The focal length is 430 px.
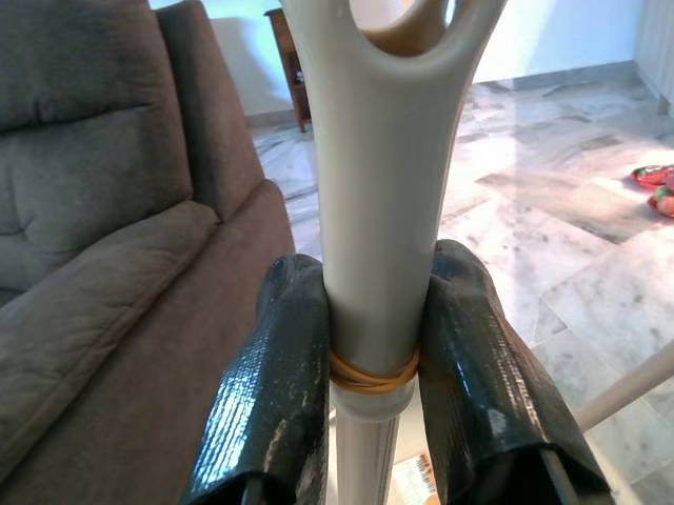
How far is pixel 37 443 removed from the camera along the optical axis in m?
0.503

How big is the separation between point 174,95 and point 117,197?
0.220 m

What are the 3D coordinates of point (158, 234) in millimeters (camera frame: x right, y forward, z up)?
(-334, 777, 29)

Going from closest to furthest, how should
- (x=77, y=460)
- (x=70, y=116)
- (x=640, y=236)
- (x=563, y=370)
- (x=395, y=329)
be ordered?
1. (x=395, y=329)
2. (x=77, y=460)
3. (x=70, y=116)
4. (x=563, y=370)
5. (x=640, y=236)

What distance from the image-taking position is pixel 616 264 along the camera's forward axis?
122.6 cm

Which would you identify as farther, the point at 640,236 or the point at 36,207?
the point at 640,236

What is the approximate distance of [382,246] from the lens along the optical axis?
7.1 centimetres

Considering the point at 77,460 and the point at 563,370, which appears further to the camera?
the point at 563,370

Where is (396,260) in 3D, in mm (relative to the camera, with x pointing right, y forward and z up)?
(9, 73, -2)

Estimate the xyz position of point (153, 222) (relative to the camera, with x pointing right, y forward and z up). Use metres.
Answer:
(-0.350, 0.793, 0.051)

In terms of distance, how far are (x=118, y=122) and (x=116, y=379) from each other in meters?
0.459

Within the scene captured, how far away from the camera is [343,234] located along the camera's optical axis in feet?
0.235

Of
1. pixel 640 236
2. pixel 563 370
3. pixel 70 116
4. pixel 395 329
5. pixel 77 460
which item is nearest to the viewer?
pixel 395 329

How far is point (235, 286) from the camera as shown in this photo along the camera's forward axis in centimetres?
88.3

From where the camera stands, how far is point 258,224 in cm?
96.4

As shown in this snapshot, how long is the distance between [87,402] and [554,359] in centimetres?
95.1

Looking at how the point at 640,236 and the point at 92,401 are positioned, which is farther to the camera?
the point at 640,236

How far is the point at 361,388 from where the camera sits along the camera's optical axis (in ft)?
0.294

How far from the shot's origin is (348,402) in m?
0.095

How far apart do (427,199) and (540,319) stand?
1.188m

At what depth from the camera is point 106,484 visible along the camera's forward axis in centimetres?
58.9

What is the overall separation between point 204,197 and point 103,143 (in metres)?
0.201

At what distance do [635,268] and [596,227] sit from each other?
0.731 ft
